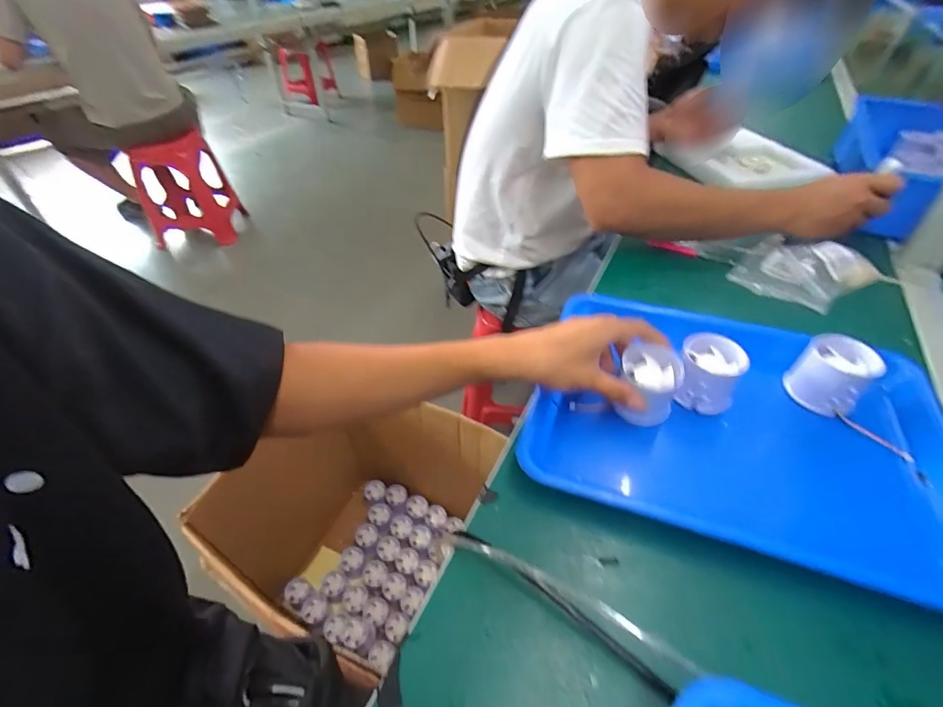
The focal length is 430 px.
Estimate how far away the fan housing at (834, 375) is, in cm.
39.3
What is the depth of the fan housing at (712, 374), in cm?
39.9
